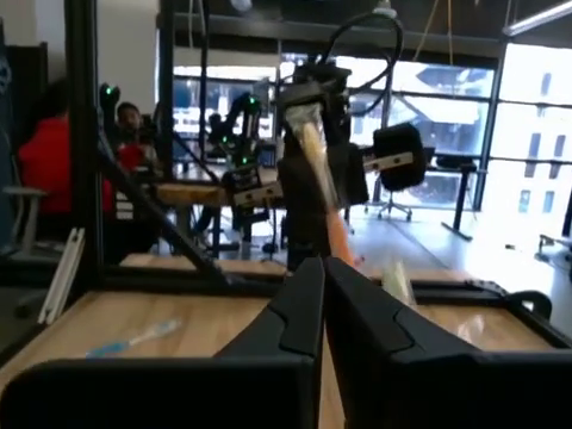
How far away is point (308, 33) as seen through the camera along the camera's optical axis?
4080 millimetres

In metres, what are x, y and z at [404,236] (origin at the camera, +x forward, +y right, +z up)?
(3.822, 1.173, -0.217)

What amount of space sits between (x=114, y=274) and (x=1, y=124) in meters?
3.053

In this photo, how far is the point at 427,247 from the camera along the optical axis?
3.533 meters

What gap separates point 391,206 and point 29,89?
3.653m

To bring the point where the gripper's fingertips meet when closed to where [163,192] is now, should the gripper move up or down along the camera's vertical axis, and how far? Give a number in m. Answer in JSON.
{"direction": "up", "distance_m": 0.110}

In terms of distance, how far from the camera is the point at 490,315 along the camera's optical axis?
64.0 centimetres

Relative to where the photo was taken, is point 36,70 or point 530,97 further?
point 530,97

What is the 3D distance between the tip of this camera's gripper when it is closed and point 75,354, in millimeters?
476

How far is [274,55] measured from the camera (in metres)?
4.107

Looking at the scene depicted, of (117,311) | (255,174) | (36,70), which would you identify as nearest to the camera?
(255,174)

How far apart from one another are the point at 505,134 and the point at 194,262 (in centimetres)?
475.5

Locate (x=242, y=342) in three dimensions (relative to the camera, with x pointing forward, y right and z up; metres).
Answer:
(0.063, -0.007, -0.021)

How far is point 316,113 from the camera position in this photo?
0.330 m

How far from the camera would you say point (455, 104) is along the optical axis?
441.0 cm

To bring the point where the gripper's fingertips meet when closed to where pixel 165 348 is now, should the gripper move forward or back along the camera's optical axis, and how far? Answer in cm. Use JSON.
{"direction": "forward", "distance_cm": 38.9}

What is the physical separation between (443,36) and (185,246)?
4539 millimetres

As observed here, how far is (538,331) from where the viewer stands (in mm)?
590

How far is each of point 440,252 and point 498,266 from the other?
47.3 centimetres

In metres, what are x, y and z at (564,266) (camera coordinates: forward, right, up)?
(3.267, 2.394, -0.446)

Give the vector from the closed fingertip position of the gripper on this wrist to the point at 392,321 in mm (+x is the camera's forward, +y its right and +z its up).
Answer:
(-40, 6, -2)

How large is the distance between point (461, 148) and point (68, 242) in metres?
4.631

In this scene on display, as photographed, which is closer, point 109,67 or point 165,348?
point 165,348

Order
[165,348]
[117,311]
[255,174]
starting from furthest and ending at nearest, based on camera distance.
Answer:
[117,311], [165,348], [255,174]

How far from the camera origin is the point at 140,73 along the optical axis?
3541 millimetres

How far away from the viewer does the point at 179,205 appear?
167.7 cm

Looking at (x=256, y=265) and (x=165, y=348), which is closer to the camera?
(x=165, y=348)
